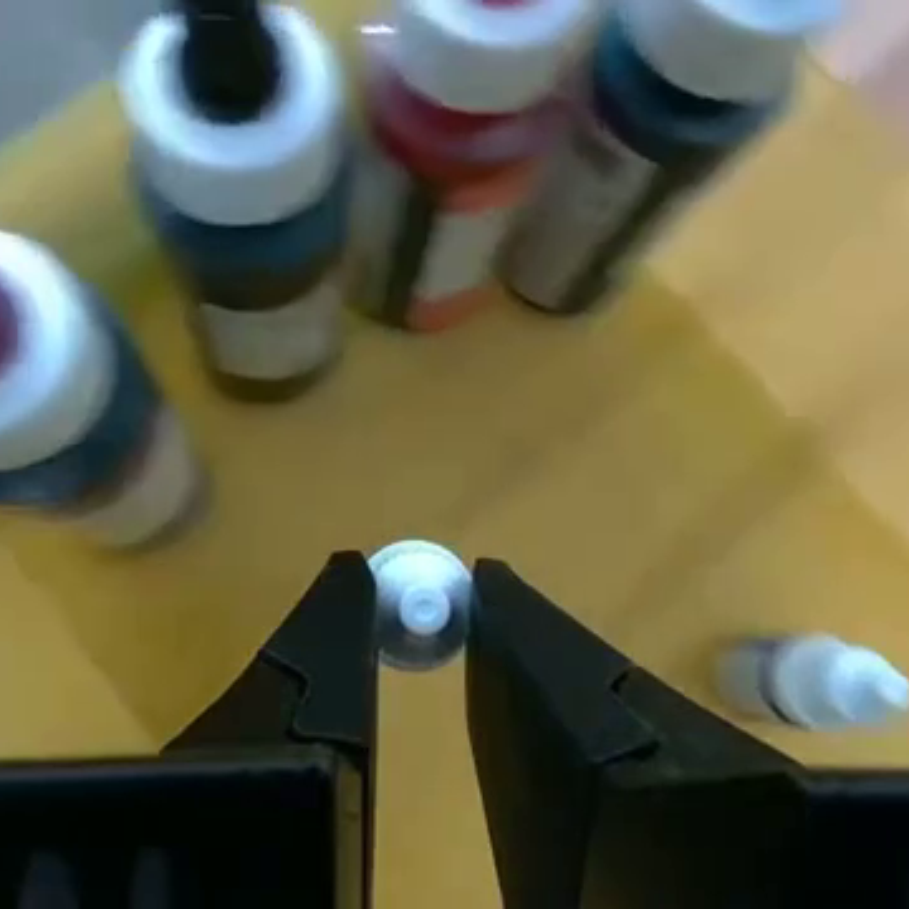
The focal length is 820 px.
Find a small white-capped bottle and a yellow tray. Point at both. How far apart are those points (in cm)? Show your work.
Small white-capped bottle: at (811, 683), depth ≈ 15.2 cm
Yellow tray: at (834, 443), depth ≈ 20.4 cm
Offset in the image plane ≈ 5.7 cm
Depth offset = 20.4 − 15.2 = 5.2 cm
Total distance = √(offset in the image plane² + depth offset²) = √(5.7² + 5.2²) = 7.7 cm
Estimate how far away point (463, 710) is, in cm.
18.3
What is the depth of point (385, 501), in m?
0.192
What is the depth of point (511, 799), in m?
0.081
